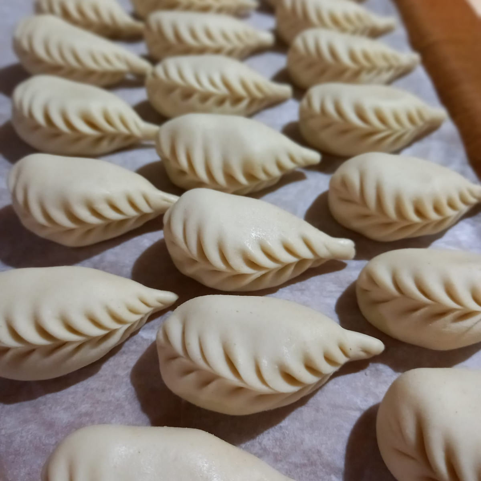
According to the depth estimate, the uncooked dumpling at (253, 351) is 10 in from the camera.
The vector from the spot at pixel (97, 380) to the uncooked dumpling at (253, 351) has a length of 3 in.
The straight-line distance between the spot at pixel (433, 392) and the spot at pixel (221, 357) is 3 in.
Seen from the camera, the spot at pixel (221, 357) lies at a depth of 10 in.
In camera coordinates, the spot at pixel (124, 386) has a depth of 11 in.
